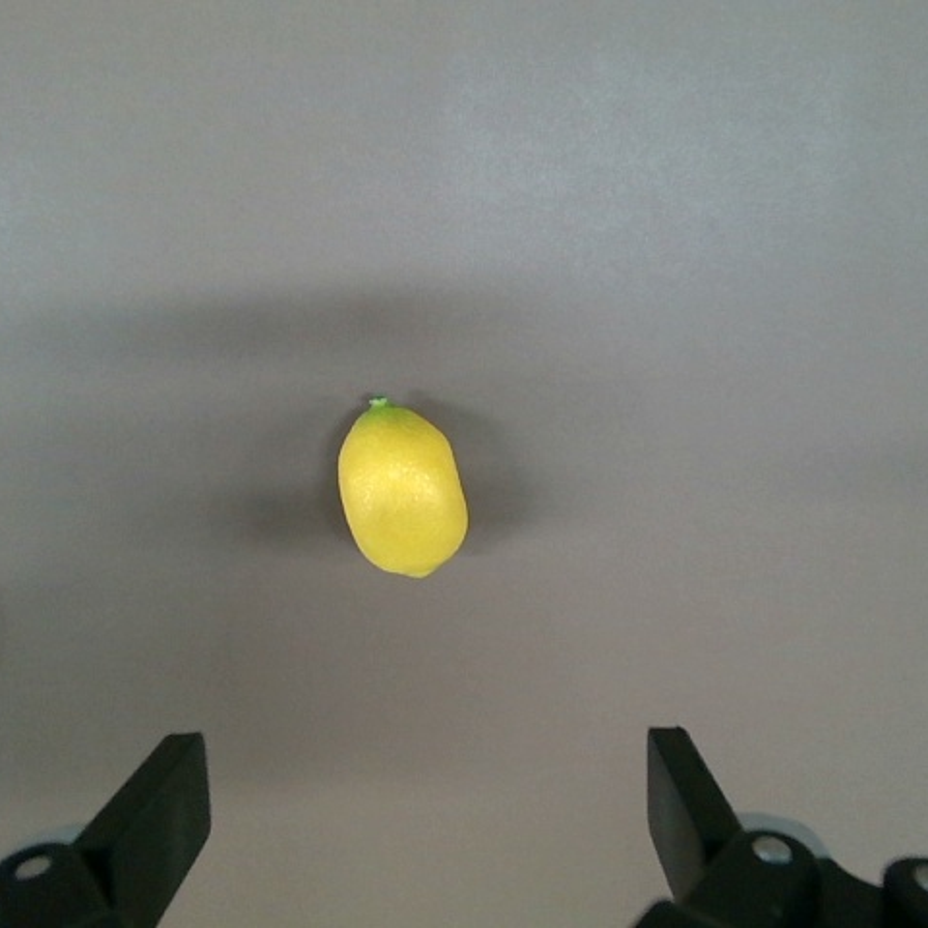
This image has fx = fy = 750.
Lining my fingers up with the lemon takes a sideways move of 1.0 inches left.
The forward offset of the lemon from the gripper's fingertips along the gripper's axis is 7.7 inches.
Aligning the fingers with the lemon, as seen in the wrist camera, takes a vertical move of 1.3 inches up.
